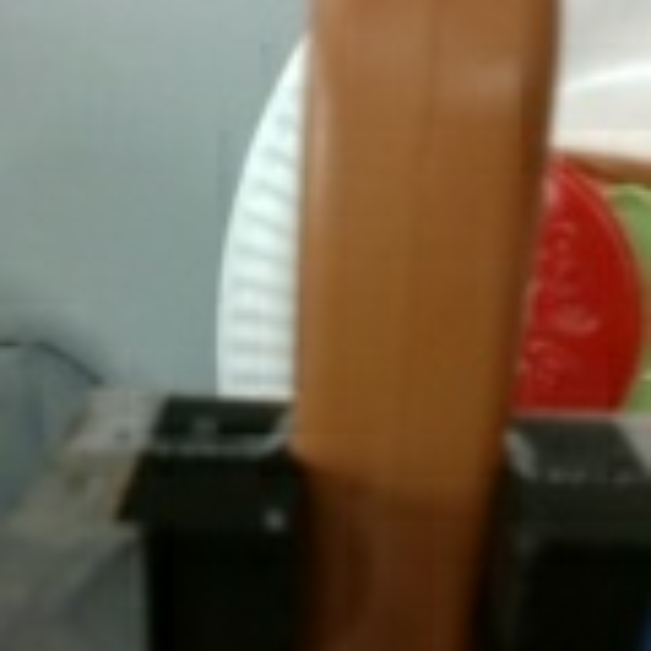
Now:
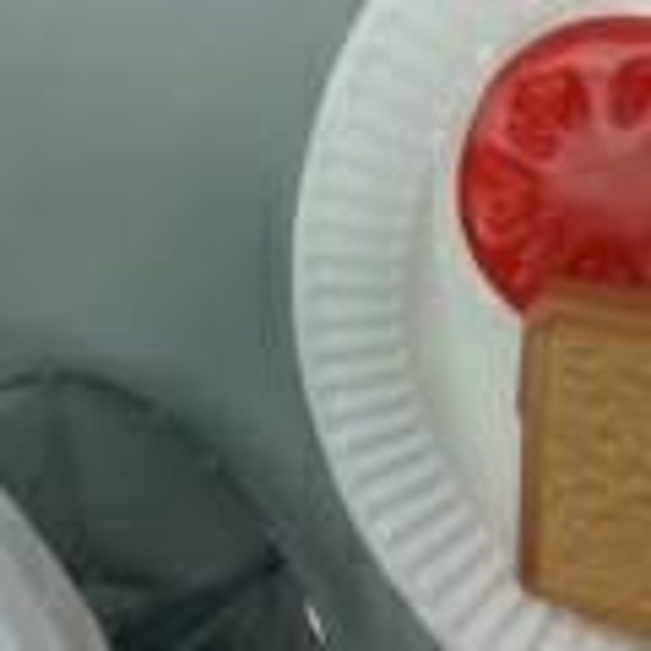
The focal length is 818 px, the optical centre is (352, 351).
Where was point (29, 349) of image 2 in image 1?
[16, 315]
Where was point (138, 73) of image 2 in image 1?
[120, 66]
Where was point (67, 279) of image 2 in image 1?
[50, 254]
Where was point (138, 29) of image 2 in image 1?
[123, 23]
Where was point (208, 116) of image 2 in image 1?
[176, 119]
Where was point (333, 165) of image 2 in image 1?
[261, 194]
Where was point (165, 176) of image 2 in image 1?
[136, 171]
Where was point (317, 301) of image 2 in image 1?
[239, 323]
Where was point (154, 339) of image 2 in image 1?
[117, 325]
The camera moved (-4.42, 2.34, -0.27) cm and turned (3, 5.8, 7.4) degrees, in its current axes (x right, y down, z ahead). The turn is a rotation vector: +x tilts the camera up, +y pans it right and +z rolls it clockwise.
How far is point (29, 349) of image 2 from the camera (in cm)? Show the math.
Match in image 1: (16, 315)
Lens distortion: small
With the camera's turn undone = (16, 315) rotated by (-3, -5.8, -7.4) degrees = (-84, 408)
Shift in x = -84 - 29 = -113 px
Pixels from centre = -84 - 352 = -436 px
Depth = (focal length * move right - pixels from centre * move ahead) / shift = (818 * (-4.42) - (-436) * (-0.27)) / (-113) = (-3615.56 - 117.72) / (-113) = -3733.28 / (-113) = 33.0 cm
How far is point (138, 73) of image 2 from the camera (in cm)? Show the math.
Match in image 1: (120, 66)
Lens distortion: small
With the camera's turn undone = (120, 66) rotated by (-3, -5.8, -7.4) degrees = (-1, 142)
Shift in x = -1 - 138 = -139 px
Pixels from centre = -1 - 352 = -353 px
Depth = (focal length * move right - pixels from centre * move ahead) / shift = (818 * (-4.42) - (-353) * (-0.27)) / (-139) = (-3615.56 - 95.31) / (-139) = -3710.87 / (-139) = 26.7 cm
